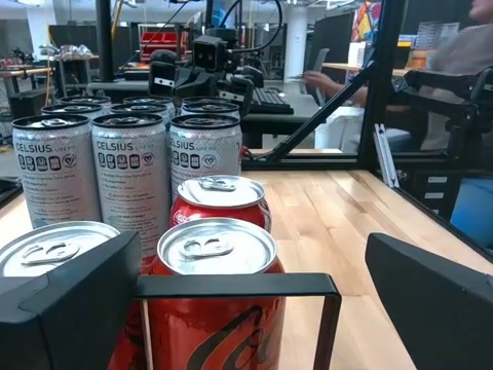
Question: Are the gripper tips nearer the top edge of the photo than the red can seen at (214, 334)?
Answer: Yes.

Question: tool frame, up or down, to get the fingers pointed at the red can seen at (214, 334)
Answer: Shift down.

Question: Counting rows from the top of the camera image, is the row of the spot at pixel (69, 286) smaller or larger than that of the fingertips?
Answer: The row number is larger for the spot at pixel (69, 286).

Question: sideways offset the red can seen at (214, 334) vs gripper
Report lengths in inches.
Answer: Just about 0.6 inches left.

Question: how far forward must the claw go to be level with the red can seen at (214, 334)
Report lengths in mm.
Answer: 6 millimeters from the fingertips.

